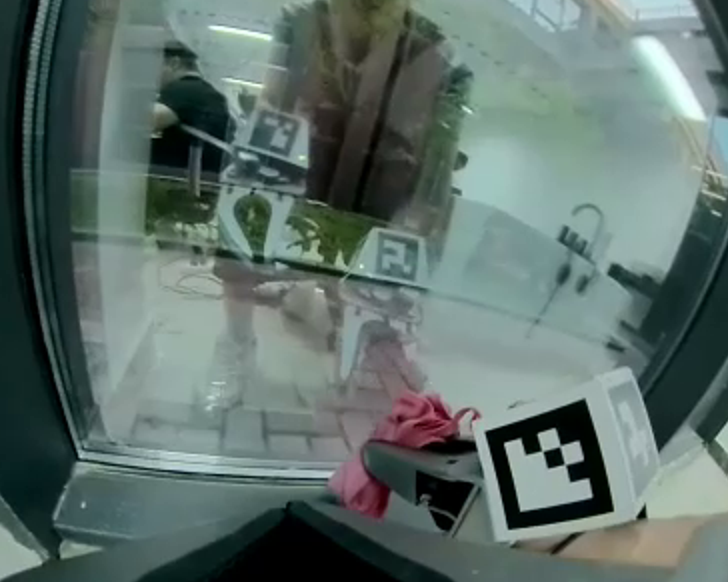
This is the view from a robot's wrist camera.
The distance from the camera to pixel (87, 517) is 13.3 centimetres.
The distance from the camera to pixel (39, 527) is 9.4 centimetres.
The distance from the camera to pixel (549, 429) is 12.1 centimetres.
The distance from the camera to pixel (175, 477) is 21.5 centimetres.
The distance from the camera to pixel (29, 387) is 11.7 centimetres.
